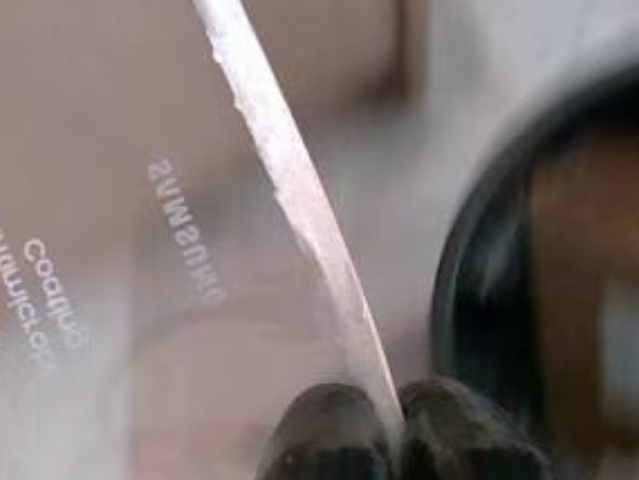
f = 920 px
[request] What's the length of the vector from the surface at (x=561, y=252) to the surface at (x=54, y=333) in inches?
[reply] 16.3 inches.
[request] So how far away from us is the surface at (x=534, y=167) in this picture in inches?
[reply] 17.6 inches.
[request] What's the depth to the surface at (x=588, y=283) in inches?
[reply] 20.0 inches.
[request] Depth estimate for the surface at (x=543, y=364), please. Answer in inches.
[reply] 22.7 inches.
[request] Depth to the surface at (x=54, y=333), please. Answer in inches.
[reply] 4.9 inches.
[request] Who's closer to the camera, the surface at (x=483, y=5) or the surface at (x=561, y=252)?
[reply] The surface at (x=561, y=252).
